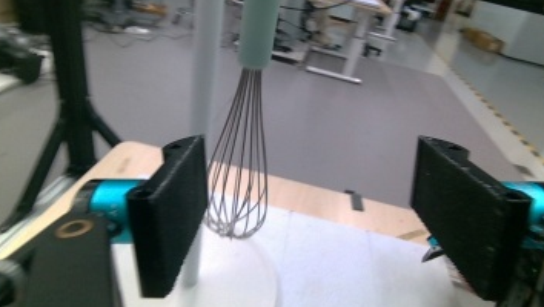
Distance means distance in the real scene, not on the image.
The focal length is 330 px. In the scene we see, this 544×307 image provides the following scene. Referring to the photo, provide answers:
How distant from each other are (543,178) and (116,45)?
10.331ft

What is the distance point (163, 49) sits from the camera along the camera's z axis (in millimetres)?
2678

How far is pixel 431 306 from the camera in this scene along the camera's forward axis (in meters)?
0.442

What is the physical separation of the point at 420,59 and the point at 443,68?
0.996ft

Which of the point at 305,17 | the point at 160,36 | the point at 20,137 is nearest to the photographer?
the point at 20,137

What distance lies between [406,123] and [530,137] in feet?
3.690

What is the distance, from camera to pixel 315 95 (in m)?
2.503

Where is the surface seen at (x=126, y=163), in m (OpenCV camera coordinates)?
(-0.256, 0.017, 0.594)

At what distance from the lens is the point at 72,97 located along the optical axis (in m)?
1.209

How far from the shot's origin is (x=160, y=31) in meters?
3.021

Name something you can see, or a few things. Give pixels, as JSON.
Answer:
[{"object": "whisk", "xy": [237, 166]}]

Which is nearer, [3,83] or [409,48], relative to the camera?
[3,83]

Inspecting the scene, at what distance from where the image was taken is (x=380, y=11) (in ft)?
8.052

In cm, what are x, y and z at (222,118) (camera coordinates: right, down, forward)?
(-29.1, -20.4, 195.4)

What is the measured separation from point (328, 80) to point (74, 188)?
2518 millimetres

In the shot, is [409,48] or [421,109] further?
[409,48]

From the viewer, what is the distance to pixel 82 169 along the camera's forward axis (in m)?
1.397

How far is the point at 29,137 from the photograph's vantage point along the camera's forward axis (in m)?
1.560
